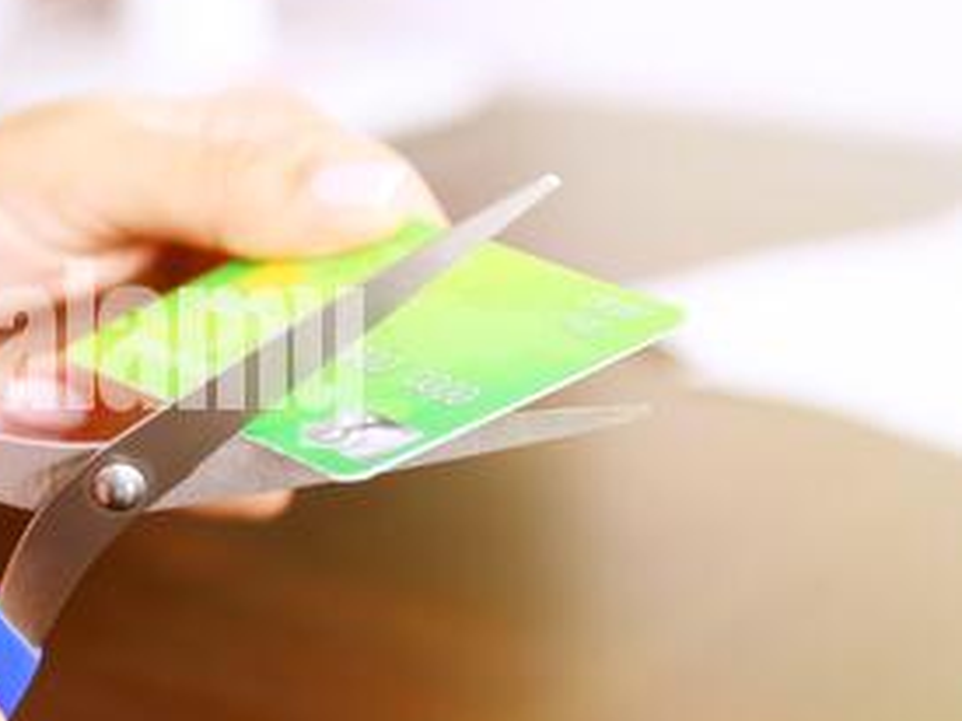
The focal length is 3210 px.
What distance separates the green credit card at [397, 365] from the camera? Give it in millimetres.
Its depth is about 486 millimetres.
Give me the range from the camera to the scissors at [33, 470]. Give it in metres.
The camera is 0.493 metres from the scissors at [33, 470].
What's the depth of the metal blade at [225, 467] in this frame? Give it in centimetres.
48.4 centimetres or so.
